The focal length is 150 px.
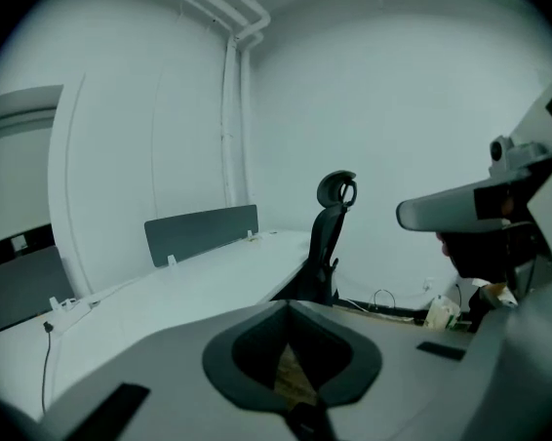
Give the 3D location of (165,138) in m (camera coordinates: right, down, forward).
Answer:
(-0.669, -0.500, 0.728)

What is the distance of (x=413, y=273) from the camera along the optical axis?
2.779ft

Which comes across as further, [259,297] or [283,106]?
[283,106]

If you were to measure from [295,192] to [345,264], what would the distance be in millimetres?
760

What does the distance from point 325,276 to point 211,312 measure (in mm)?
617

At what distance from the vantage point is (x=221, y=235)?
3.184 feet

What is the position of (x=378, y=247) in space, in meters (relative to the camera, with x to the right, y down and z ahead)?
(0.795, 0.202, 0.982)

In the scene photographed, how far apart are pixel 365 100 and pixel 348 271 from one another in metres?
1.396

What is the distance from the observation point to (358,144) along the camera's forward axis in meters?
0.944

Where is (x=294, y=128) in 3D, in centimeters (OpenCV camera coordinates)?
(14.4, -79.6, 116.3)

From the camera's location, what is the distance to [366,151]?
3.039ft

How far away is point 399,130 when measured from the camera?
76.7 cm

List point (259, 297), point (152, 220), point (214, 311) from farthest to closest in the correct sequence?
1. point (152, 220)
2. point (259, 297)
3. point (214, 311)

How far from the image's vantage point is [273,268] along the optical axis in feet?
2.054

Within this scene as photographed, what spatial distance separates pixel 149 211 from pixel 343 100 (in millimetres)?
1524

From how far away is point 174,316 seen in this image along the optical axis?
0.344 m

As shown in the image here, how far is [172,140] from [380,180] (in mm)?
1416

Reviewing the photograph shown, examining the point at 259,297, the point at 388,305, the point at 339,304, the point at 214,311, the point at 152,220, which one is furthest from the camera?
the point at 339,304

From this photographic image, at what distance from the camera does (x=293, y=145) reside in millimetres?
1194

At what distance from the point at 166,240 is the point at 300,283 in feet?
2.373

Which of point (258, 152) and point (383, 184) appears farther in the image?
point (258, 152)

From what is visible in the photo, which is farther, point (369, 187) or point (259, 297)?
point (369, 187)

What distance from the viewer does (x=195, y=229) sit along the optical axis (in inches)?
32.23
